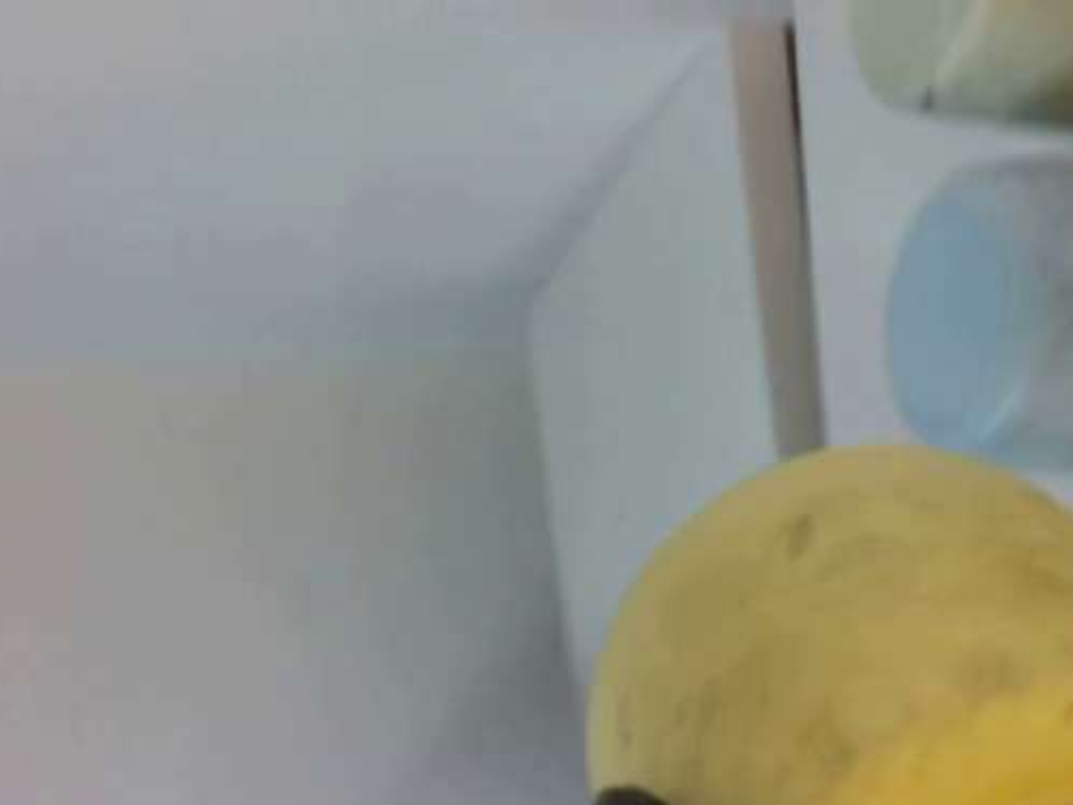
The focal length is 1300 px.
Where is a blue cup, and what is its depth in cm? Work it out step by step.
Position in the image: (1044, 309)
Edge pixels: (1043, 159), (1043, 469)
Apparent span = 469 − 159 = 310 px
True span ≈ 5.7 cm
Depth = focal length × true span ÷ apparent span = 1300 × 5.7 ÷ 310 = 23.9 cm
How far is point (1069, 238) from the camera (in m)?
0.228
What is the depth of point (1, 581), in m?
1.111
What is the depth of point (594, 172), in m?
0.923
